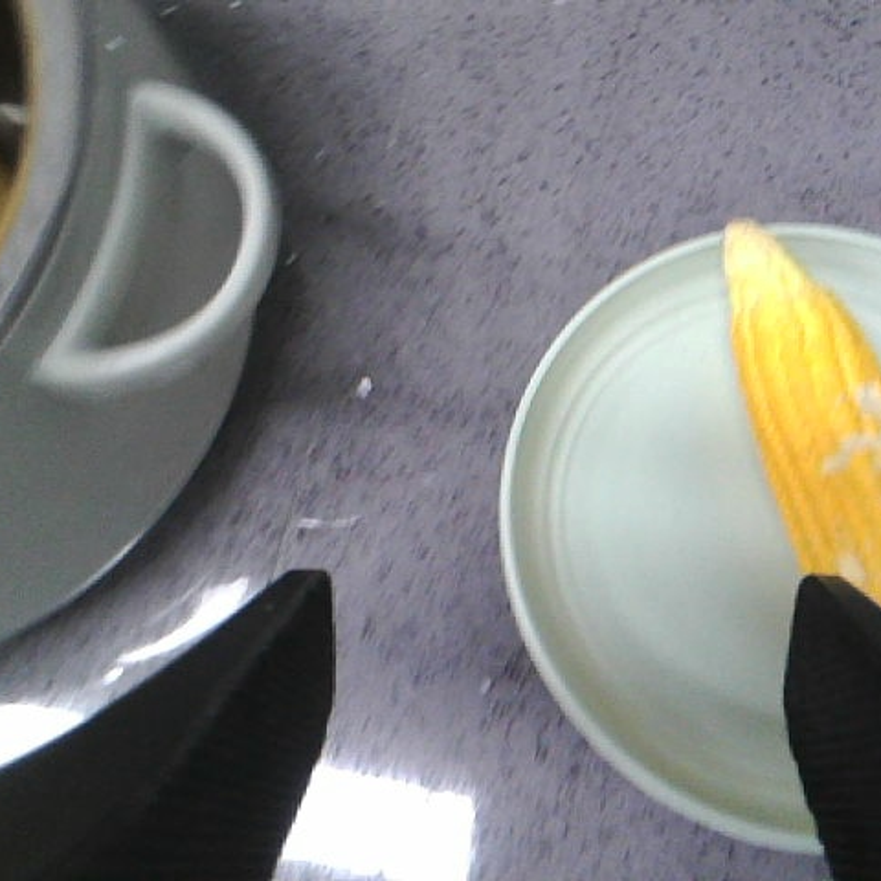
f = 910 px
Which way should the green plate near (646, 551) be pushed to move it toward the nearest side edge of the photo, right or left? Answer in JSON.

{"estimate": "right"}

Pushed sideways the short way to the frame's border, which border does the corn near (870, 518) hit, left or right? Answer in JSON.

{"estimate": "right"}

